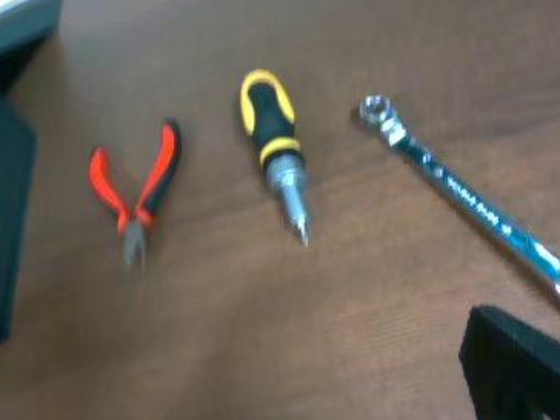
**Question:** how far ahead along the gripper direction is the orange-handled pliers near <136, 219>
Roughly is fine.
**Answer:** around 0.19 m

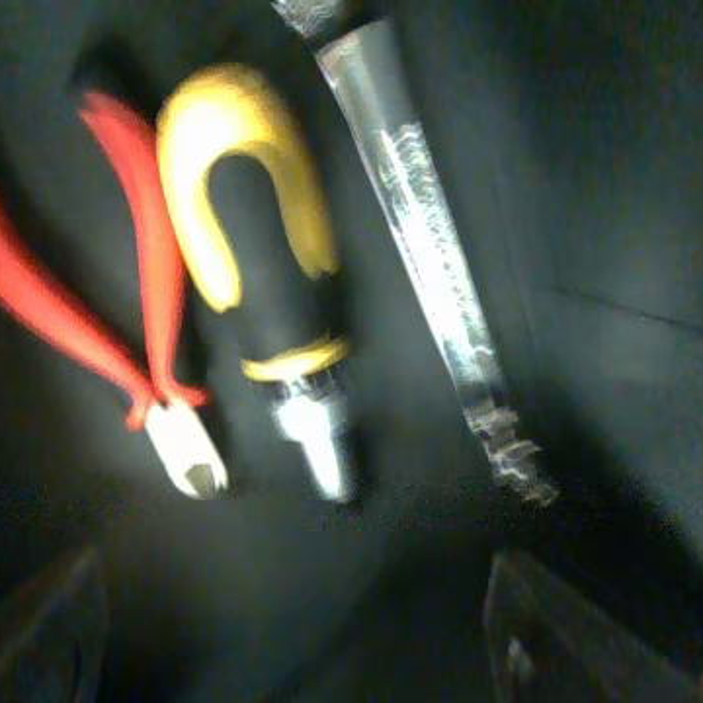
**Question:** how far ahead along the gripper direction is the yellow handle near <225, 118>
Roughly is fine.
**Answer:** around 0.07 m

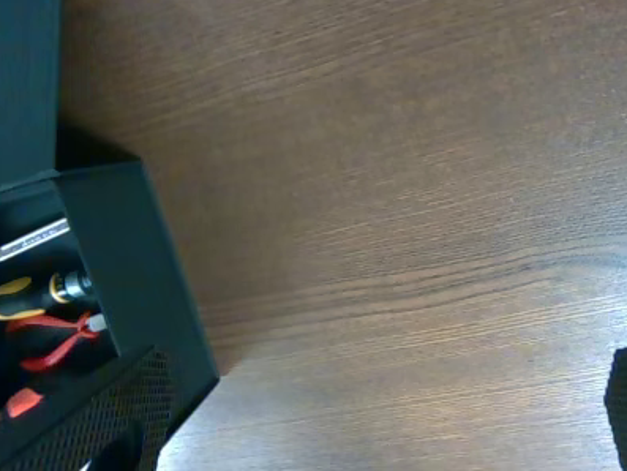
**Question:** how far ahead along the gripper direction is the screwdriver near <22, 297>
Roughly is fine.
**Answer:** around 0.24 m

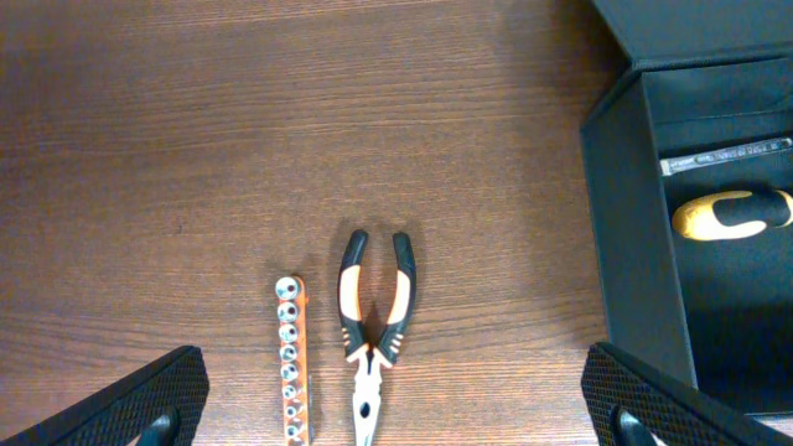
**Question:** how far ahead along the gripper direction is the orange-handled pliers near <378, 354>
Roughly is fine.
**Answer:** around 0.13 m

